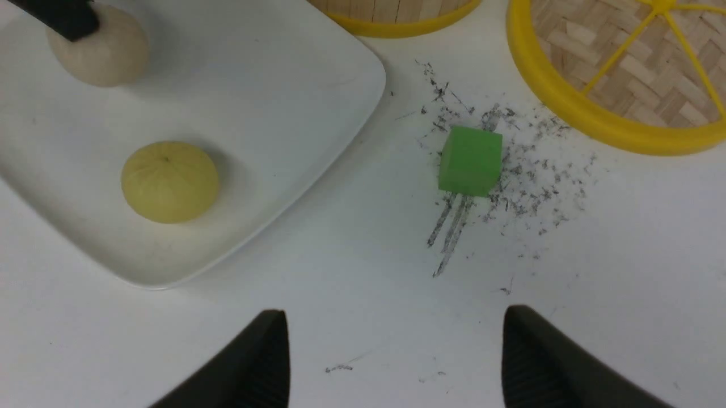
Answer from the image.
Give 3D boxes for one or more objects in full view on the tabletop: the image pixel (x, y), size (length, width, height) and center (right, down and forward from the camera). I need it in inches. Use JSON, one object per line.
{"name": "green cube", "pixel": [471, 164], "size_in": [1.5, 1.4, 1.4], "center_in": [2.9, -1.1, 14.2]}

